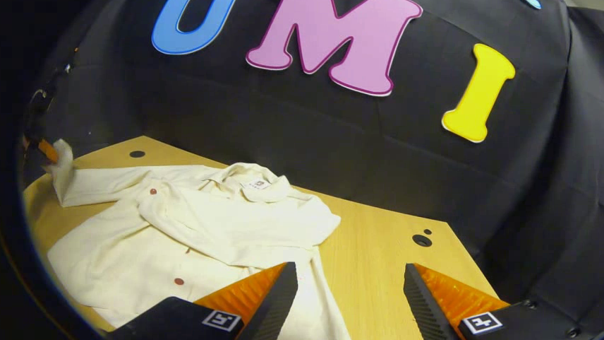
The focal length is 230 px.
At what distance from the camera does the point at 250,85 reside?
0.509 metres

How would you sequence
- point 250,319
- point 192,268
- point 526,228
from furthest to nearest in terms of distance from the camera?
1. point 526,228
2. point 192,268
3. point 250,319

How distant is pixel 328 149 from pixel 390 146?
0.155 meters

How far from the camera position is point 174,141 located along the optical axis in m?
0.665

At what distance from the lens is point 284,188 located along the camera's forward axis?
1.857 feet

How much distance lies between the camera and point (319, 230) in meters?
0.395

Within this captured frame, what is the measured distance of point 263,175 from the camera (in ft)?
2.050

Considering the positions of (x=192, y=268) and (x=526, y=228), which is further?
(x=526, y=228)

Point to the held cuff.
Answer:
[61, 169]

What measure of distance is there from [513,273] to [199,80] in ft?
3.745

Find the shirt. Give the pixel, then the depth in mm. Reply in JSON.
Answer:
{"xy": [195, 236], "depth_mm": 330}

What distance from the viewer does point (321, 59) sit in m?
0.445

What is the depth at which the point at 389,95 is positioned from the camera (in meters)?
0.459

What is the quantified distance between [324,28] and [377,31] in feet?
0.392

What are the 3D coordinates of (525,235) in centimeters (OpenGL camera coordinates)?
(68.0, -24.2, -41.5)

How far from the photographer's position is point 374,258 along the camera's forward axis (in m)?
0.381

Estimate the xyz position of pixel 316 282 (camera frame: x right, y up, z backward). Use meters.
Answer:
(0.013, -0.189, -0.299)

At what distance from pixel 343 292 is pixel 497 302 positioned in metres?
0.274

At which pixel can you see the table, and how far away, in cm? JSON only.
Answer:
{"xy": [386, 278], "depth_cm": 32.6}

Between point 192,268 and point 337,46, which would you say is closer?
point 192,268
